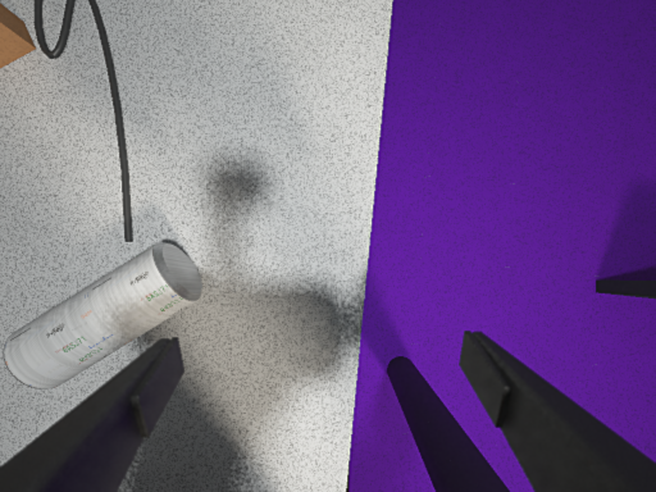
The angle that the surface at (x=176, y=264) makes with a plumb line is 0 deg.
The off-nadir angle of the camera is 6 deg.
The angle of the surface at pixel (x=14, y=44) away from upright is 1 deg.
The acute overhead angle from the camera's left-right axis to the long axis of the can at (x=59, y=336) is 32 deg.
